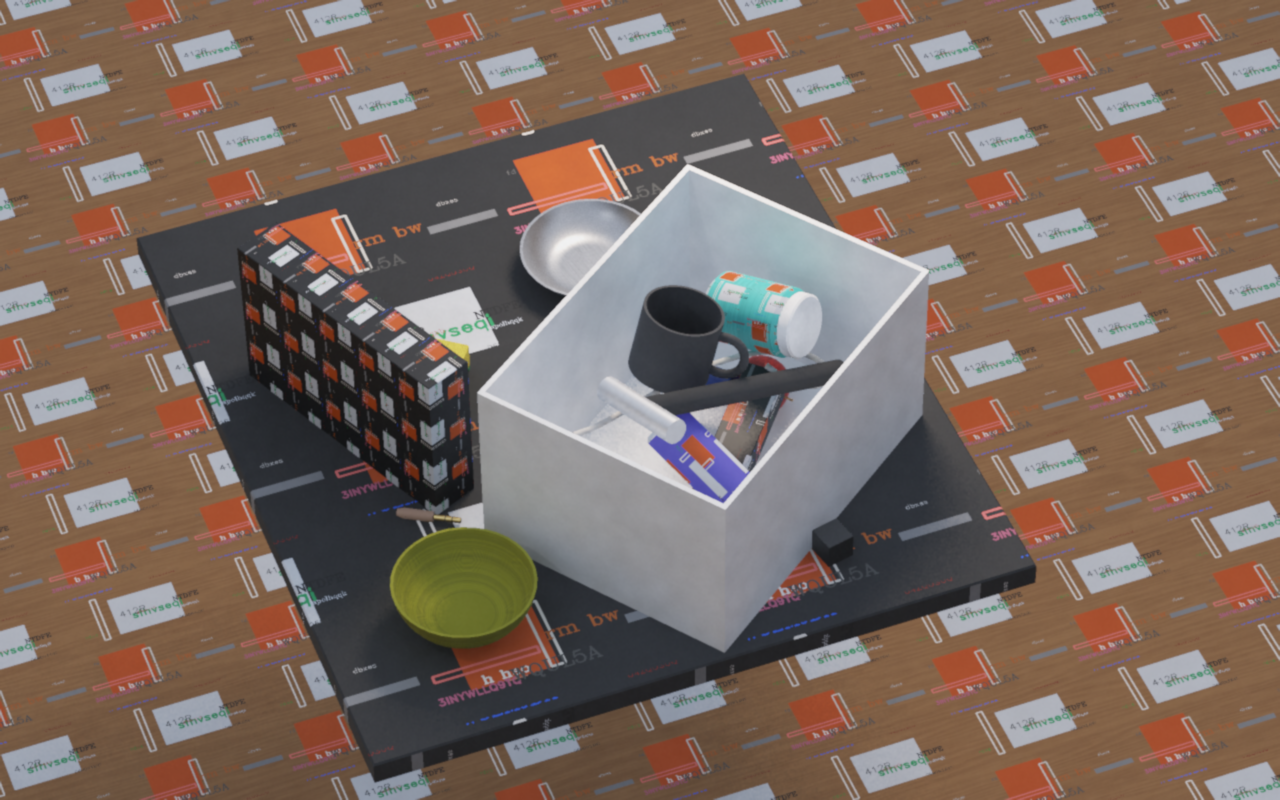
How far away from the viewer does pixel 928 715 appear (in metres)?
6.04

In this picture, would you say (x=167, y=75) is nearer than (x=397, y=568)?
No

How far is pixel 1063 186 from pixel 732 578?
191.7 centimetres

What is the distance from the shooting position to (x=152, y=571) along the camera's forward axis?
244.63 inches

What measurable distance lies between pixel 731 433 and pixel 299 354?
473mm

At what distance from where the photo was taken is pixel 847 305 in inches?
202.37

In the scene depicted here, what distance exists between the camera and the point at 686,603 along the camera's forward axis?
4.95m

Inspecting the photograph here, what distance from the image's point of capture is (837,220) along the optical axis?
6.65m

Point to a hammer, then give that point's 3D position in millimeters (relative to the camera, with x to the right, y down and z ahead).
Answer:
(708,396), at (71, -4, 4963)

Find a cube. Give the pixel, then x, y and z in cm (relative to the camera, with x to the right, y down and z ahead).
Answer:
(832, 542), at (20.1, 14.9, 502.8)

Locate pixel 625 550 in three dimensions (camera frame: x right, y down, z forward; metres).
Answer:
(-0.015, 0.155, 4.950)

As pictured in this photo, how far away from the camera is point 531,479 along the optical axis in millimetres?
4964

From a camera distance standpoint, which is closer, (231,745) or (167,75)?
(231,745)

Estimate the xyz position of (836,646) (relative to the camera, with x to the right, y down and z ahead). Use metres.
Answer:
(0.250, 0.313, 6.115)

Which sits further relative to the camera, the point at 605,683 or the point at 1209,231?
the point at 1209,231

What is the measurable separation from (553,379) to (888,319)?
0.36 m

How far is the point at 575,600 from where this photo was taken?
501.8 centimetres

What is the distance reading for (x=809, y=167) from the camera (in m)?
6.72

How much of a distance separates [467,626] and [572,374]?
303 mm
